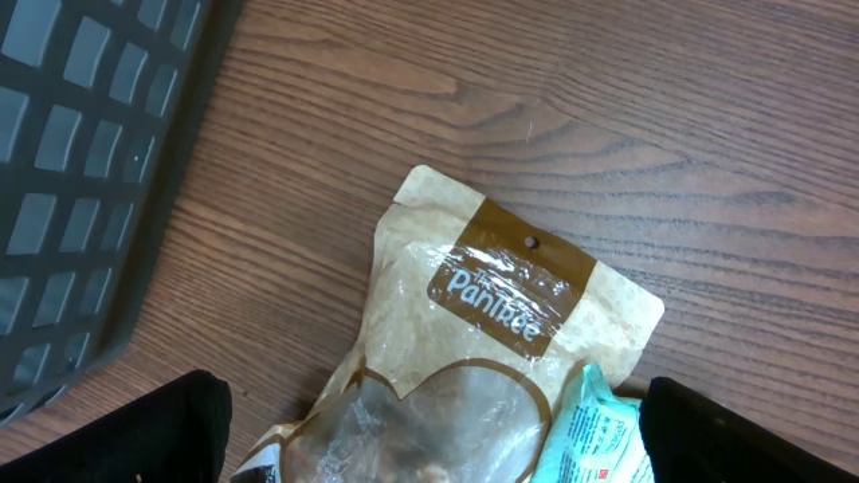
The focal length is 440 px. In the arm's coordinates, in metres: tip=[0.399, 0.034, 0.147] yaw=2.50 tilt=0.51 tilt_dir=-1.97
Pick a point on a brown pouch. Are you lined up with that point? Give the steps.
Brown pouch: pixel (497, 309)
Going straight down, the gripper lands at: (461, 319)
Gap right in the picture ≈ 0.019 m
Gap up in the picture ≈ 0.005 m
Picture right, in the arm's axes = (cos(yaw), sin(yaw)) = (cos(2.50), sin(2.50)) = (-0.801, 0.598)
Picture up, in the arm's axes = (-sin(yaw), cos(yaw)) = (-0.598, -0.801)
Move = gap right × picture right + gap up × picture up = 0.019 × (-0.801, 0.598) + 0.005 × (-0.598, -0.801) = (-0.018, 0.007) m
Goal = tip + move = (0.399, 0.034) + (-0.018, 0.007) = (0.381, 0.041) m
Distance to move = √((-0.018)² + 0.007²) = 0.019 m
Lined up (within 0.02 m)? 0.019 < 0.02, so yes
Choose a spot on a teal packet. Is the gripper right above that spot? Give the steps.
Teal packet: pixel (595, 451)
Going straight down, the gripper lands at: (461, 319)
Gap right in the picture ≈ 0.064 m
Gap up in the picture ≈ -0.059 m
Picture right, in the arm's axes = (cos(yaw), sin(yaw)) = (cos(2.50), sin(2.50)) = (-0.801, 0.598)
Picture up, in the arm's axes = (-sin(yaw), cos(yaw)) = (-0.598, -0.801)
Move = gap right × picture right + gap up × picture up = 0.064 × (-0.801, 0.598) + (-0.059) × (-0.598, -0.801) = (-0.016, 0.086) m
Goal = tip + move = (0.399, 0.034) + (-0.016, 0.086) = (0.383, 0.120) m
Distance to move = √((-0.016)² + 0.086²) = 0.087 m
Lined up (within 0.02 m)? 0.087 ≥ 0.02, so no
